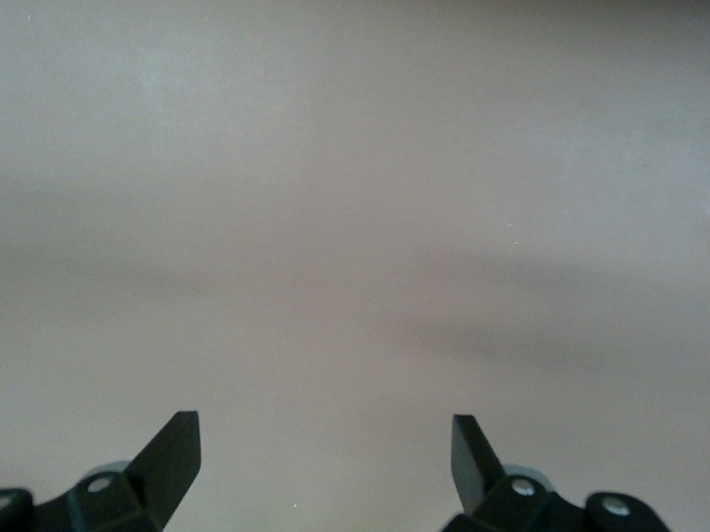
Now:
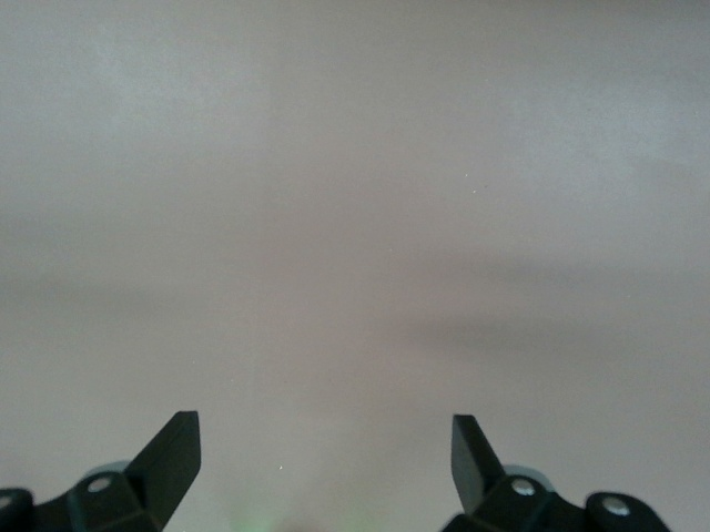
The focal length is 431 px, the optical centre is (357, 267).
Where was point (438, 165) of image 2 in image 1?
[482, 214]
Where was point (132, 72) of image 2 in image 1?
[176, 102]
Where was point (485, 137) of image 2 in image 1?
[533, 188]
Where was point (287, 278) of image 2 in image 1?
[317, 318]
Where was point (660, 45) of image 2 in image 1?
out of view
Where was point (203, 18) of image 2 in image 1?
[251, 52]
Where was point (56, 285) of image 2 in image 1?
[84, 308]
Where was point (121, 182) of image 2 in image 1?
[157, 210]
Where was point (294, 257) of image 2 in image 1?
[326, 297]
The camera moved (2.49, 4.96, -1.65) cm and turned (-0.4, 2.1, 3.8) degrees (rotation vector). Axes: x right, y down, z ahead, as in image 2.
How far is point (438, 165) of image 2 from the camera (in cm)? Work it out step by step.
Match in image 1: (482, 214)
Lens distortion: small
Corrected for the turn = (482, 214) rotated by (0.4, -2.1, -3.8) degrees = (461, 204)
Parallax in y = 204 - 165 = 39 px
Pixels from centre = 204 - 267 = -63 px
Depth = (focal length * move down - pixels from centre * move ahead) / parallax = (431 * 4.96 - (-63) * (-1.65)) / 39 = (2137.76 - 103.95) / 39 = 2033.81 / 39 = 52.1 cm
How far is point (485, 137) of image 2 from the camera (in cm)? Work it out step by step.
Match in image 1: (533, 188)
Lens distortion: small
Corrected for the turn = (533, 188) rotated by (0.4, -2.1, -3.8) degrees = (509, 175)
Parallax in y = 175 - 137 = 38 px
Pixels from centre = 175 - 267 = -92 px
Depth = (focal length * move down - pixels from centre * move ahead) / parallax = (431 * 4.96 - (-92) * (-1.65)) / 38 = (2137.76 - 151.8) / 38 = 1985.96 / 38 = 52.3 cm
